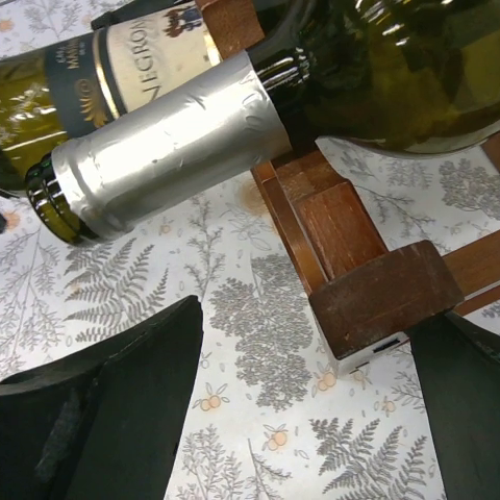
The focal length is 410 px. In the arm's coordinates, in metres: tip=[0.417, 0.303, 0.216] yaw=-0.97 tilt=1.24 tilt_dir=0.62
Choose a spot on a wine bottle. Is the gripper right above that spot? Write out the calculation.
Wine bottle: pixel (35, 99)
Where the gripper would land: (317, 365)
Gap right in the picture ≈ -0.129 m
Gap up in the picture ≈ 0.104 m
Picture right, in the arm's axes = (cos(yaw), sin(yaw)) = (cos(-0.97), sin(-0.97)) = (0.565, -0.825)
Picture up, in the arm's axes = (-sin(yaw), cos(yaw)) = (0.825, 0.565)
Move = gap right × picture right + gap up × picture up = -0.129 × (0.565, -0.825) + 0.104 × (0.825, 0.565) = (0.013, 0.165) m
New position = tip + move = (0.417, 0.303) + (0.013, 0.165) = (0.430, 0.468) m
Distance to move = √(0.013² + 0.165²) = 0.166 m
Lined up (within 0.02 m)? 0.166 ≥ 0.02, so no
